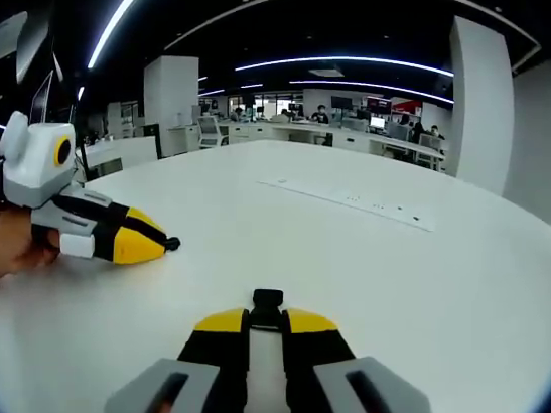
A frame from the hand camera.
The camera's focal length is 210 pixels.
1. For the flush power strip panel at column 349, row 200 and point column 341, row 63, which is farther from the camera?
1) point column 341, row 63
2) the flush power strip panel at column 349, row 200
1) point column 341, row 63
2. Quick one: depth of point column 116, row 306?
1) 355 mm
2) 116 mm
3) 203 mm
2) 116 mm
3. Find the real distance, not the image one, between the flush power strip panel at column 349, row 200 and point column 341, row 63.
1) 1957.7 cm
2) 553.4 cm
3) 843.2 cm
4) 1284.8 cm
2) 553.4 cm
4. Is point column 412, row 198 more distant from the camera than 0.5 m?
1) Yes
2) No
2) No
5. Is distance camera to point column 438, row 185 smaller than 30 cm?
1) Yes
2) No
2) No
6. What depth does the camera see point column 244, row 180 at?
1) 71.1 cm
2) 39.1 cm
2) 39.1 cm
